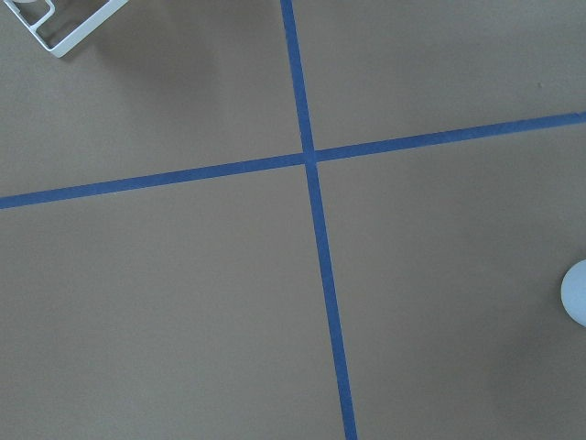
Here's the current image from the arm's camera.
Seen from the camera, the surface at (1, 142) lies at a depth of 37.3 cm.
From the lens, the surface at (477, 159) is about 36.6 cm away.
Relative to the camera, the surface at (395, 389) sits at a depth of 36.2 cm.
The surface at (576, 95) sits 36.6 cm from the camera.
